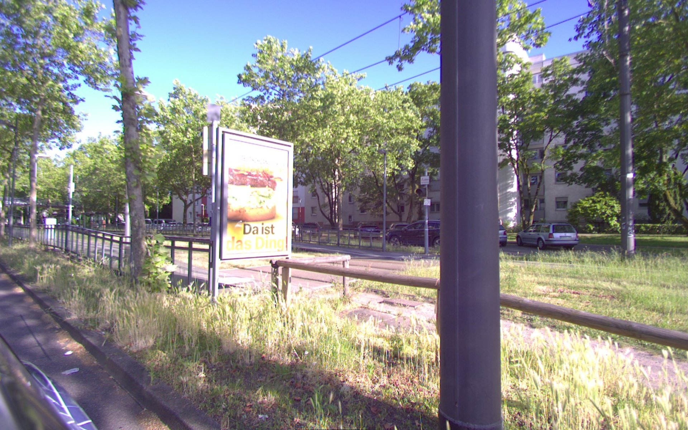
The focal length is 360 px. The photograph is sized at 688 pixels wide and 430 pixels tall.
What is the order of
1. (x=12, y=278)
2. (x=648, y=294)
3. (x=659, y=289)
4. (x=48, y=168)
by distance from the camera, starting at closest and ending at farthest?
1. (x=648, y=294)
2. (x=659, y=289)
3. (x=12, y=278)
4. (x=48, y=168)

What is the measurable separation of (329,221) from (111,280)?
36319 millimetres

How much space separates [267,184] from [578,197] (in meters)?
40.4

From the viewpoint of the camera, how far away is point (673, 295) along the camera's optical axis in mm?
6016

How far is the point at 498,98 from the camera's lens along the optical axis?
6.38ft

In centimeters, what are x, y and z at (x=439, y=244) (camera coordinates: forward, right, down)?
(1840, 521, 154)

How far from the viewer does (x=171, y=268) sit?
6118 mm

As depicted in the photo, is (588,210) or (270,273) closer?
(270,273)

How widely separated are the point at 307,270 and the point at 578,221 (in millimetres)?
32317

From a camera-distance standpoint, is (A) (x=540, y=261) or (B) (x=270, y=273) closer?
(B) (x=270, y=273)

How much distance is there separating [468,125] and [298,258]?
365 centimetres

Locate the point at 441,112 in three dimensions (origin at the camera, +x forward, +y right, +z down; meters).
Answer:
(2.04, 0.59, -0.56)

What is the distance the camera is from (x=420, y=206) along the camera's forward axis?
45187 millimetres

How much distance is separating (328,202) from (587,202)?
101 ft

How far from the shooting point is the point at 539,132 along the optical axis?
28.8 meters

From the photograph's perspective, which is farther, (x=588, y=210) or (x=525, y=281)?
(x=588, y=210)

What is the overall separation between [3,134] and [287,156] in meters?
25.1

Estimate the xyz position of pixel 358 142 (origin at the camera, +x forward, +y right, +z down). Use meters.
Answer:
(28.95, 1.62, -5.63)

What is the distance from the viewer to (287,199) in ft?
20.5

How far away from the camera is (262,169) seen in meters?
5.88

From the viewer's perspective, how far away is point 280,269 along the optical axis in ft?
34.3

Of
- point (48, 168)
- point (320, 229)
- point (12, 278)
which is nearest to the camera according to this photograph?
point (12, 278)

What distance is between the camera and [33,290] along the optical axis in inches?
277
